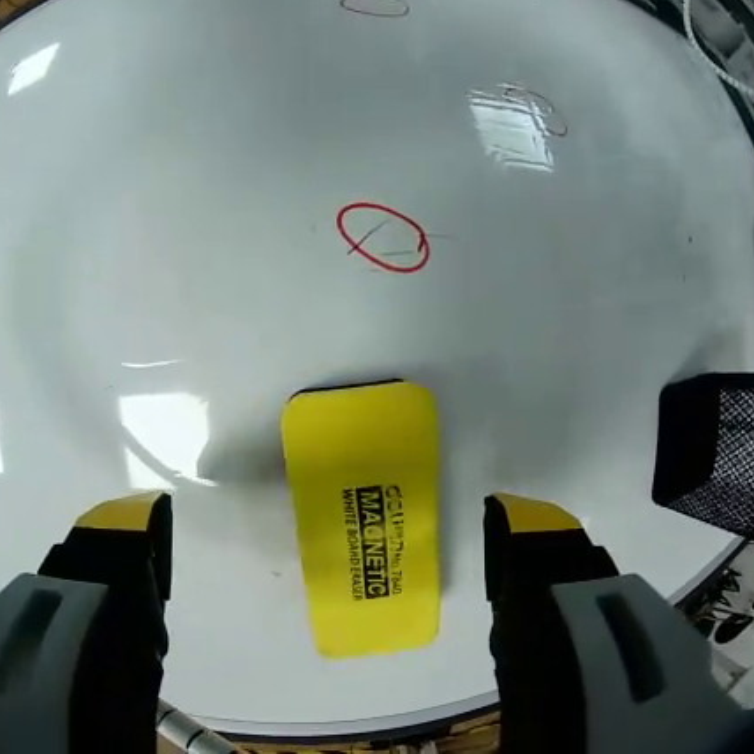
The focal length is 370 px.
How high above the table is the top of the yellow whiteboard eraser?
Measured up from the table, the highest point of the yellow whiteboard eraser is at 2.7 centimetres.

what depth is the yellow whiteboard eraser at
The depth of the yellow whiteboard eraser is 11.1 centimetres.

